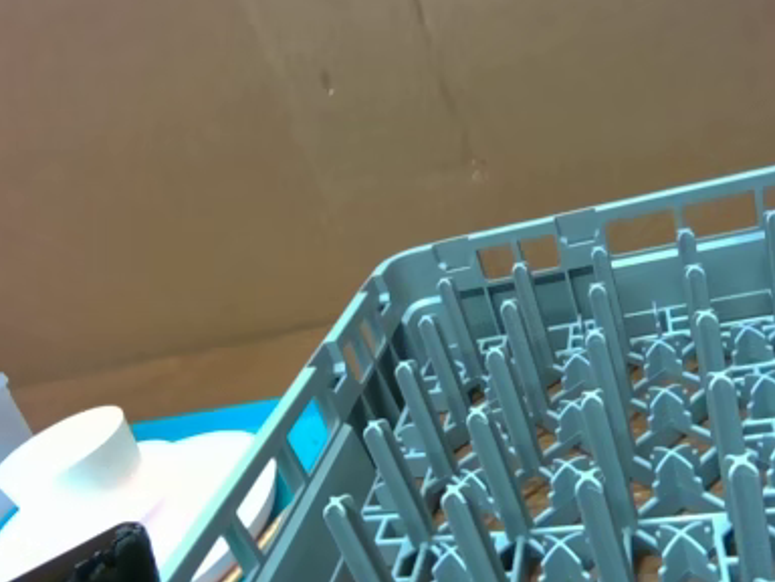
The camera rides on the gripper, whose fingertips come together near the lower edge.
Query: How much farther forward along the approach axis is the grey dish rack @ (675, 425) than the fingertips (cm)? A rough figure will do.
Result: 23 cm
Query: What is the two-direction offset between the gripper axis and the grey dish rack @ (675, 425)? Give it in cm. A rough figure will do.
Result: Right by 11 cm, down by 13 cm
